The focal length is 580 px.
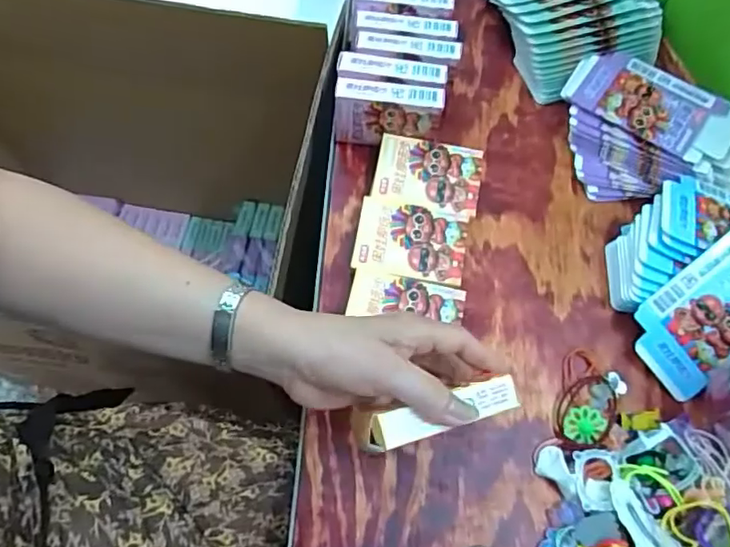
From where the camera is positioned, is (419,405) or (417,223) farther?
(417,223)

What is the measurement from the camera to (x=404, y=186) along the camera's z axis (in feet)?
1.641

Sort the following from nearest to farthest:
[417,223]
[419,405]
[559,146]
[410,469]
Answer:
1. [419,405]
2. [410,469]
3. [417,223]
4. [559,146]

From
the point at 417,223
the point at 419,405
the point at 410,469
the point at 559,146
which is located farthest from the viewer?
the point at 559,146

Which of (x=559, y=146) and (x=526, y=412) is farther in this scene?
(x=559, y=146)

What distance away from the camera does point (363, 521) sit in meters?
0.425

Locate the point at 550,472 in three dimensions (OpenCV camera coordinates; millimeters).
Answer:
(138, 148, 430)

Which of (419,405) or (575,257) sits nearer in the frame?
(419,405)

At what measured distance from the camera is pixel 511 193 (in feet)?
1.750

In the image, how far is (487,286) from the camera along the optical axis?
1.628 feet

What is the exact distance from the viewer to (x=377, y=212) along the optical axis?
1.607 ft

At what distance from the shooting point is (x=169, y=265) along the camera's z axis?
346mm

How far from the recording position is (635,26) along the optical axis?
55.7 cm

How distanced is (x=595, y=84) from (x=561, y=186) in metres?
0.104

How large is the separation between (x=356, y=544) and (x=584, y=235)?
0.324m

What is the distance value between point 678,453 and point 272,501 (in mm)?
310

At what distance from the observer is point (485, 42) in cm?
59.9

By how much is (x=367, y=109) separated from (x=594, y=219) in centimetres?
22.9

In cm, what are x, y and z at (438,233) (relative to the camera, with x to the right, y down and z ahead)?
(6.2, -3.3, 48.6)

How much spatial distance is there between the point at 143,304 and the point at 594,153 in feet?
1.358

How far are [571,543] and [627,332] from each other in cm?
17.8

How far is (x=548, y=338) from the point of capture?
0.480 m

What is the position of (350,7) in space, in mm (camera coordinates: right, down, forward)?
(-13, -241, 525)
